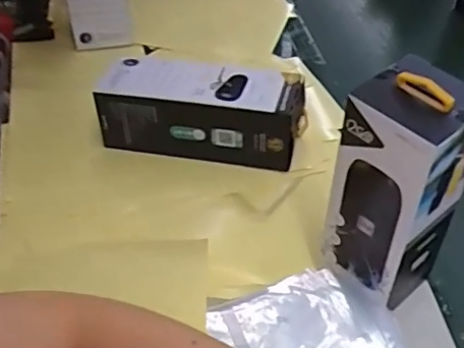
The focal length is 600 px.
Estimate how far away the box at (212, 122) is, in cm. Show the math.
Endpoints: (93, 94), (300, 122)
Physical span ≈ 21.6 cm
Span in pixels = √((300 - 93)² + (122 - 94)²) = 209 px
Distance = focal length × physical span / span in pixels = 600 × 21.6 / 209 = 62.0 cm
